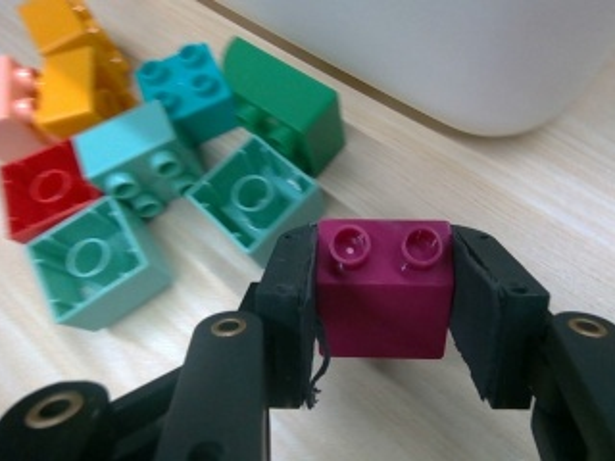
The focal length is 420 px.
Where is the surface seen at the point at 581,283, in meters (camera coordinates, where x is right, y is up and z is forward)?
(0.090, -0.017, 0.129)

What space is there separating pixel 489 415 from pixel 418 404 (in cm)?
2.1

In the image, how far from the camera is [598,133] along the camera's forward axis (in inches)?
5.82

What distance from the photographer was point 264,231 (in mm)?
141

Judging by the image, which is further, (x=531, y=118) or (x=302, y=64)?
(x=302, y=64)

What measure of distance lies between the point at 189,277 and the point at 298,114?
7.0 centimetres

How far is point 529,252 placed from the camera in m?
0.136

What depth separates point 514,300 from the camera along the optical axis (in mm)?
68

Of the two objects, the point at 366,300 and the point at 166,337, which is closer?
the point at 366,300

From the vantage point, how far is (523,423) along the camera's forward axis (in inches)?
4.65

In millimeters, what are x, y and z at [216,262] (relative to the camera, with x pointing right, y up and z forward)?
(-33, -11, 155)

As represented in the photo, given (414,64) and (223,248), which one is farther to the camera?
(223,248)

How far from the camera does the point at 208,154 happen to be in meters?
0.173

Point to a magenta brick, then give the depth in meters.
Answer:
(381, 289), 0.091 meters

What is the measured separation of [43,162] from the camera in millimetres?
159

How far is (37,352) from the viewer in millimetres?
153

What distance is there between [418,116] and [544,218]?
0.062m

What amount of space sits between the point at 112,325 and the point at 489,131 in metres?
0.148
